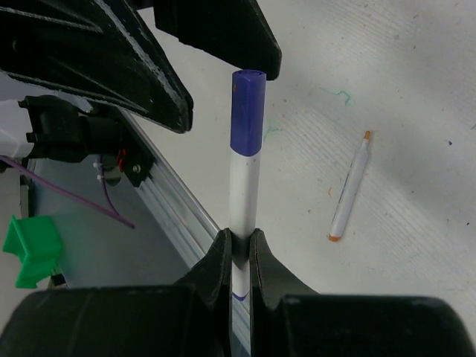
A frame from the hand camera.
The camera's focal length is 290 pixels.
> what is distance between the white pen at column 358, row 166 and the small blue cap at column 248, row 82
about 0.210 metres
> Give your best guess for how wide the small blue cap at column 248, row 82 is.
about 0.012 metres
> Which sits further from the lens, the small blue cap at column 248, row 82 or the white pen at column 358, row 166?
the white pen
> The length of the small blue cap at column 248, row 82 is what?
about 0.031 metres
